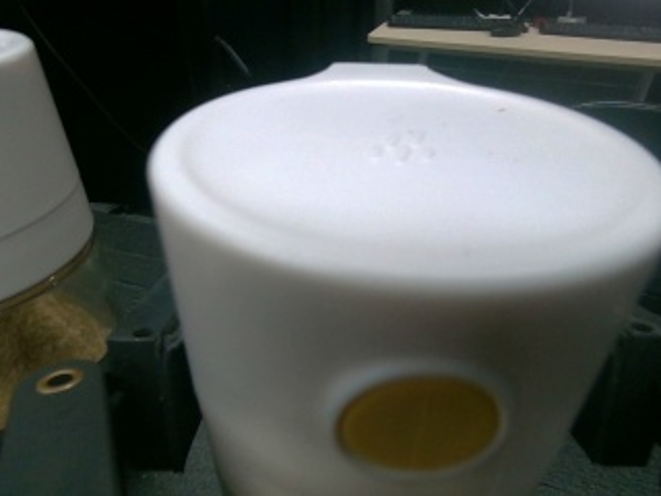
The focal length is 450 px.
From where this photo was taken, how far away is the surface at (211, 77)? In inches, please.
65.8in
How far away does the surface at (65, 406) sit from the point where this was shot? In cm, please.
6.1cm
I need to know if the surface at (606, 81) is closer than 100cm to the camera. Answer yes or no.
no
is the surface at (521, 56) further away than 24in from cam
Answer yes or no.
yes
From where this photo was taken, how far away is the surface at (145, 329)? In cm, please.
7.2cm
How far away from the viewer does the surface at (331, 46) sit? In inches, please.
87.5in
